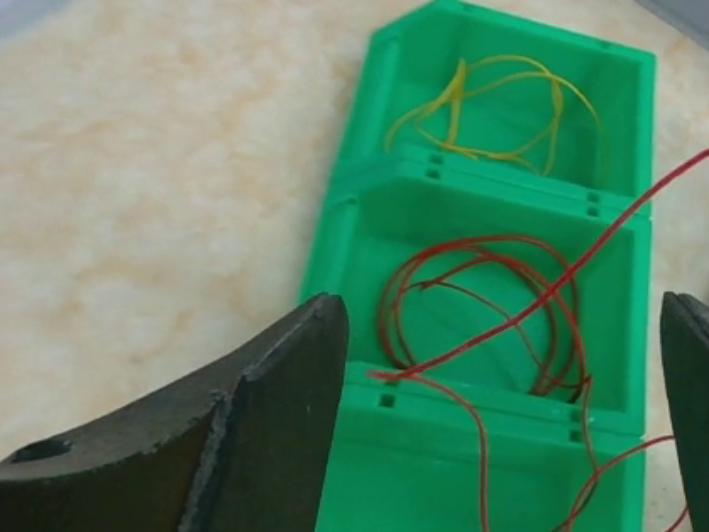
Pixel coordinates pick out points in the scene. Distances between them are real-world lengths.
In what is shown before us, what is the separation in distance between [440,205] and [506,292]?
0.078 metres

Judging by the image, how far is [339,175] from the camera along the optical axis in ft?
1.405

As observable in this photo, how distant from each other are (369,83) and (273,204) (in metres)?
0.095

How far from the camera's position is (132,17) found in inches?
20.14

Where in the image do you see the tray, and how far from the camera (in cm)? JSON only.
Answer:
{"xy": [450, 522], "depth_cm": 38.9}

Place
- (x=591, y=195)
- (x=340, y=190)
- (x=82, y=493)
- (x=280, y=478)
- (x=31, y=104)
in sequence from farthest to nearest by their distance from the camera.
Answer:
1. (x=31, y=104)
2. (x=340, y=190)
3. (x=591, y=195)
4. (x=280, y=478)
5. (x=82, y=493)

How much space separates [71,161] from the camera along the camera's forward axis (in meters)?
0.466

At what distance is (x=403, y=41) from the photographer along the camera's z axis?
0.459 metres

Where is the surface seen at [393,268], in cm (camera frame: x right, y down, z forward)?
(2.5, 0.1, 44.4)

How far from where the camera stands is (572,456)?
344 mm

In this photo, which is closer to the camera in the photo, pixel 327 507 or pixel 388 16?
pixel 327 507

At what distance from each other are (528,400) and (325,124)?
0.778ft

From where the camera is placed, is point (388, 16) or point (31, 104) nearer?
point (31, 104)

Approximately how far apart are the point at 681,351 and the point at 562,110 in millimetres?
369

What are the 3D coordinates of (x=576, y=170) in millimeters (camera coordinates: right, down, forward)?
(151, -65, 479)

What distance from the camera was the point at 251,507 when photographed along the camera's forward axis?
100 millimetres

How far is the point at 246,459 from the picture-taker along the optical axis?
0.097 metres

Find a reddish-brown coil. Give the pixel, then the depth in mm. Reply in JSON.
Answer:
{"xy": [569, 319], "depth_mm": 410}

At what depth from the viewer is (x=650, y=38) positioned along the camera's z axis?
1.772ft
